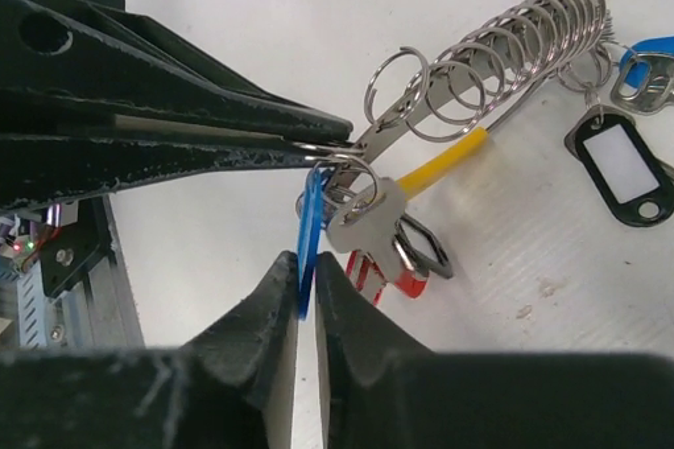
Does `assert z(the black-tagged key near (631, 178)) <= z(the big blue tag near (311, 210))` pass, with z the distance along the camera's optical axis? -> No
If the black-tagged key near (631, 178) were mistakenly moved to exactly where the big blue tag near (311, 210) is, would it shift to the right or left? -> Left
To keep the big blue tag near (311, 210) from colliding with the black-tagged key near (631, 178), which sideways direction in the image should it not be moved, right or left? -> Right
